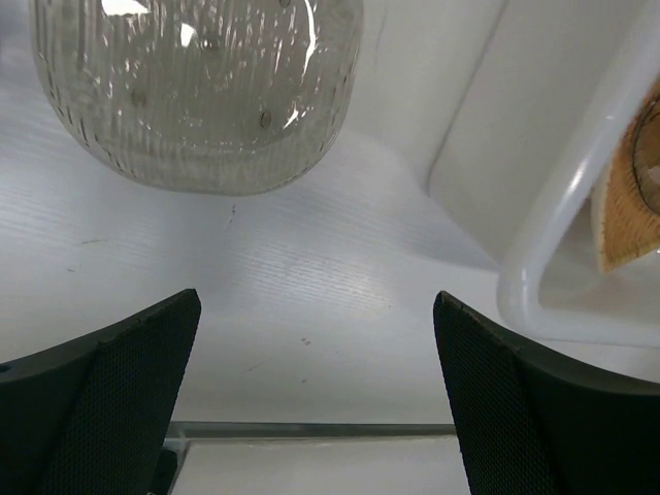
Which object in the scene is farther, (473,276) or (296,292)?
(473,276)

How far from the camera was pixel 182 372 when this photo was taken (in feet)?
0.428

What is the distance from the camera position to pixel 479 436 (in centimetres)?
10.1

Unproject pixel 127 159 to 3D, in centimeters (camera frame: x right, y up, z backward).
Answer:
(-10.5, 4.8, -20.9)

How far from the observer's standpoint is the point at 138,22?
7.32 inches

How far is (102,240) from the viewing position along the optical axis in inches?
8.75

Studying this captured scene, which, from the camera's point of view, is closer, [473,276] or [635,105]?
[635,105]

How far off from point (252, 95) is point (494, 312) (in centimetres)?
29.1

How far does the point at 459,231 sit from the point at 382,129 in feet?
0.365

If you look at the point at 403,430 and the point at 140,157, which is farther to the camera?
the point at 403,430

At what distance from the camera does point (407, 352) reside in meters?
0.358

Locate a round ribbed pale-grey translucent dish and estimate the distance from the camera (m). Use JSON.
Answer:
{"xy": [196, 93], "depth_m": 0.208}

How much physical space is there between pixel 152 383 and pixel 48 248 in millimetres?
150

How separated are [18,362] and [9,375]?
0.041 feet

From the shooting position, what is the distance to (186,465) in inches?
12.19

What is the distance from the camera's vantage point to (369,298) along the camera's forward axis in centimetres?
31.4

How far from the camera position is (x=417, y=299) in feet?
1.095

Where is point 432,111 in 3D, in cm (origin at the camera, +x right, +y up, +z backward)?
(6.7, 9.1, -26.4)
